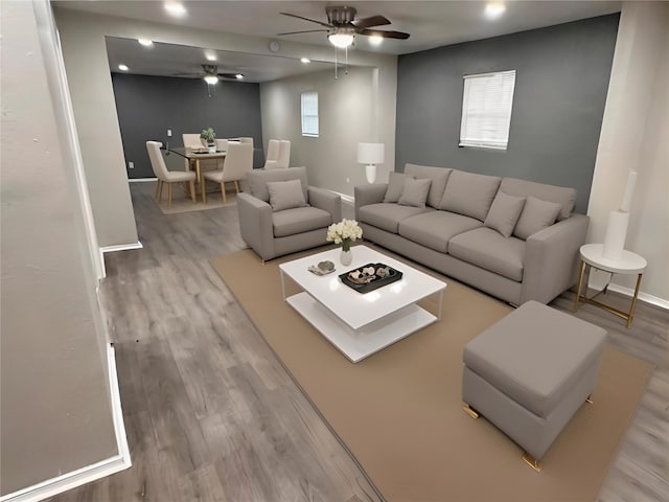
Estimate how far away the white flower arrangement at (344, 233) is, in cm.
285.2
